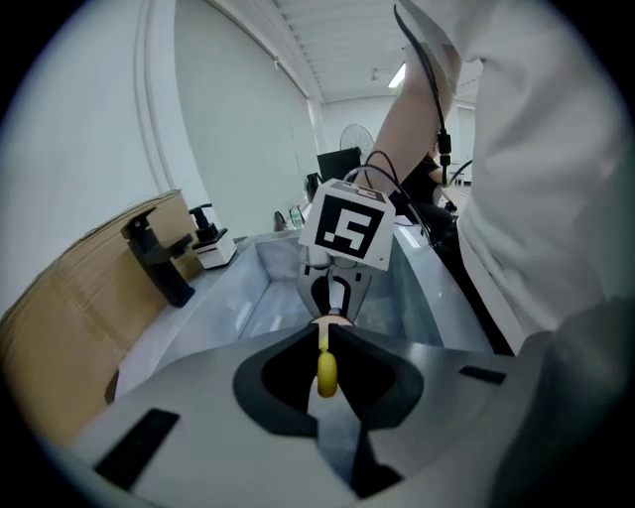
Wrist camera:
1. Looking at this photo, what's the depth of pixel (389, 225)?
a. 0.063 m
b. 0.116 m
b
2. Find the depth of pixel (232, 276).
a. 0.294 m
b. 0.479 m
a
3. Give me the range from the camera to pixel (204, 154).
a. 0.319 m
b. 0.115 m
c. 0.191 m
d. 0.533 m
d
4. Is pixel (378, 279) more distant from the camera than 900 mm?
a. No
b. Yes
a
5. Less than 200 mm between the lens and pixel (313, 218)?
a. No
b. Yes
b
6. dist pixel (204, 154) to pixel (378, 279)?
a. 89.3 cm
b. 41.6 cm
a
